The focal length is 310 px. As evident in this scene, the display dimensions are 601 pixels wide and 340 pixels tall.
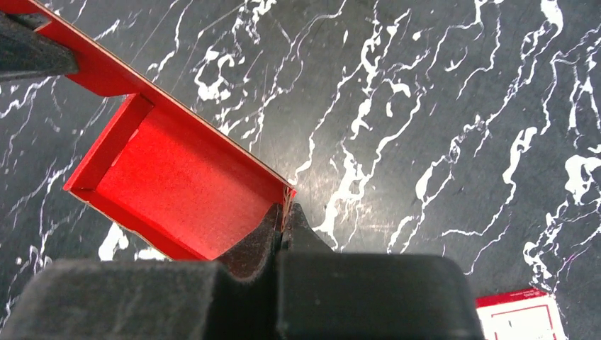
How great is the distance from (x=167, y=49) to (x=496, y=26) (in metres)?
0.271

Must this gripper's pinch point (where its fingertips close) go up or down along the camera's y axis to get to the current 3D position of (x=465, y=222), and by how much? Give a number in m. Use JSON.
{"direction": "down", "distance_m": 0.021}

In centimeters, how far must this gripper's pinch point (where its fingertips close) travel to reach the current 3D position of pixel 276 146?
9.6

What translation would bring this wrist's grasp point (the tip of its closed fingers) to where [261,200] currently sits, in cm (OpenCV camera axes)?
(-2.1, 0.2, 7.4)

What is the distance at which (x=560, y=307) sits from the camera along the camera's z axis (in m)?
0.236

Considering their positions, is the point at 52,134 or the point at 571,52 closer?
the point at 52,134

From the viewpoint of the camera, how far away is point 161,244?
211 millimetres

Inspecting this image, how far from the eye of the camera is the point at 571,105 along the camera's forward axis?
253mm

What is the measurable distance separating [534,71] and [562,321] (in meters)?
0.201

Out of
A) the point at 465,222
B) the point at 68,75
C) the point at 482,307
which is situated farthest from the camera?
the point at 465,222

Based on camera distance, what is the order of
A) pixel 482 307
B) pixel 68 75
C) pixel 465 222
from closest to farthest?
pixel 68 75
pixel 482 307
pixel 465 222

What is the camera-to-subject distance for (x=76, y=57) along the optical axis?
0.143m

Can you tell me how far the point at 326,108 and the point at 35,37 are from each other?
0.571 feet

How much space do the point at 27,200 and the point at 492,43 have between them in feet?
1.262

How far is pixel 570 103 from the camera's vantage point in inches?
9.95

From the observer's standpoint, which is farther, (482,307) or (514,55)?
(514,55)

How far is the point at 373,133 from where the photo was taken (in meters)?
0.242

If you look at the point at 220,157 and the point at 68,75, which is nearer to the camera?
the point at 68,75

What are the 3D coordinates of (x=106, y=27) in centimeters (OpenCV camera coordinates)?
(-15.2, -11.4, 23.8)

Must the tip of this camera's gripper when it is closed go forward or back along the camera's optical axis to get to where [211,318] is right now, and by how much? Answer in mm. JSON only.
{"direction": "back", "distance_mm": 115}

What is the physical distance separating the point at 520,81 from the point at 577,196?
103 millimetres

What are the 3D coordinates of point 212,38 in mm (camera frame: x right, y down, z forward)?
(-70, -107, 242)

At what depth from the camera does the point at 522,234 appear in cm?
24.0

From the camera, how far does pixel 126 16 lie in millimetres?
240

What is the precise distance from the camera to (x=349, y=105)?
24.3cm

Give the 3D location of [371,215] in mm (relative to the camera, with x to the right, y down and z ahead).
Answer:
(54, 33, 235)

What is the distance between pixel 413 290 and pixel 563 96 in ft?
1.025
